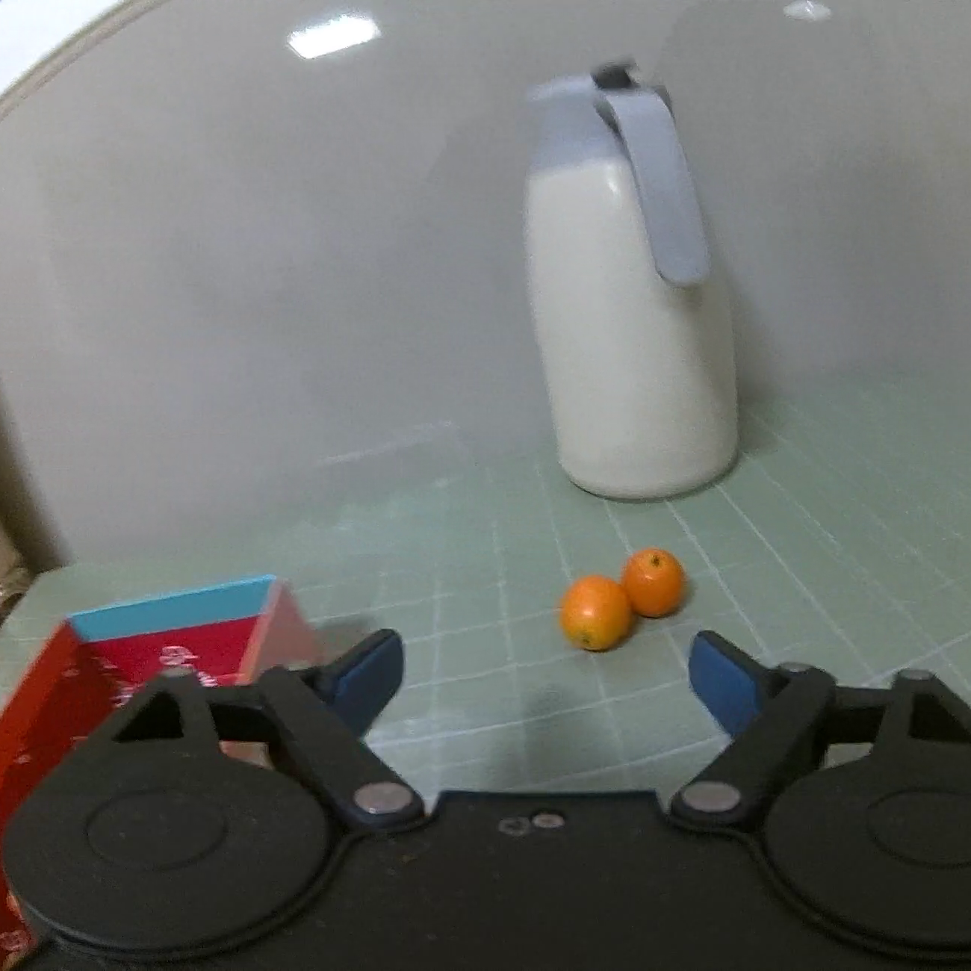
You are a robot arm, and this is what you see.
Scanning the photo from top to bottom, which of the small orange @ (x=652, y=578) or the grey handle would you reach last? Answer: the small orange
If a spotlight crossed the photo starting at the right edge, would it light the grey handle before or after lighting the centre? Answer: before
